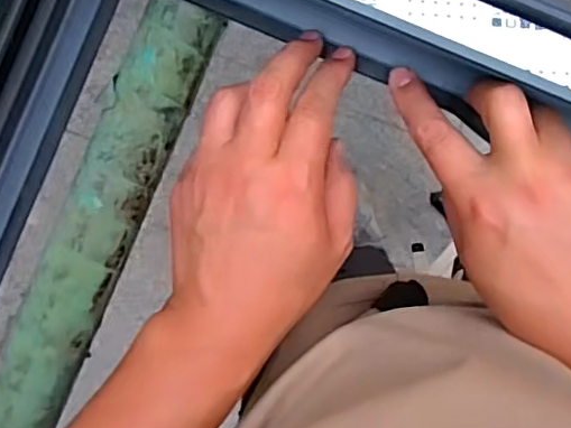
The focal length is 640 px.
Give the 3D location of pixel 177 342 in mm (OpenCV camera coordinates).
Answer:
(-53, 65, 370)

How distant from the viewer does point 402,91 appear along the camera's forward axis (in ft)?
1.200

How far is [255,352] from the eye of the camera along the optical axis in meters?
0.367

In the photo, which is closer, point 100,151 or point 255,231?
point 255,231

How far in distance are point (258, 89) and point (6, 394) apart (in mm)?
261

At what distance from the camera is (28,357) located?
456 mm

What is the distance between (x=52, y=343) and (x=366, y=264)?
60.6 centimetres

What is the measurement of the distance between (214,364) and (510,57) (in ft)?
0.720

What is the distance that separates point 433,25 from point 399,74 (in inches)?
2.66

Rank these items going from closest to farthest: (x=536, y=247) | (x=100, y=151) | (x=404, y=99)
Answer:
(x=536, y=247) < (x=404, y=99) < (x=100, y=151)

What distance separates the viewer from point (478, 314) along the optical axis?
377mm

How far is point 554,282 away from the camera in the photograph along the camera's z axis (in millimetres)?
325

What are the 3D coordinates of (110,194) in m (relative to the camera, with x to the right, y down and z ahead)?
(-0.107, -0.015, 0.434)

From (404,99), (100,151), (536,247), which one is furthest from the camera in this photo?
(100,151)

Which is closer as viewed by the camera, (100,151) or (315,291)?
(315,291)

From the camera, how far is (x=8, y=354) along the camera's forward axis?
46.2cm

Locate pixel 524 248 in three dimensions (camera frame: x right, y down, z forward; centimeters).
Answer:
(12.5, 1.8, 32.6)

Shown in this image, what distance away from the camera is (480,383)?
317 mm

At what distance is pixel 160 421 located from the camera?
0.358 metres

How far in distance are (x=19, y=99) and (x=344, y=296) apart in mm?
297

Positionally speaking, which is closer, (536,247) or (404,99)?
(536,247)

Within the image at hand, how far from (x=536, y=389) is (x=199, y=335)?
0.572 ft

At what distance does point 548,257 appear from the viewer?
324mm
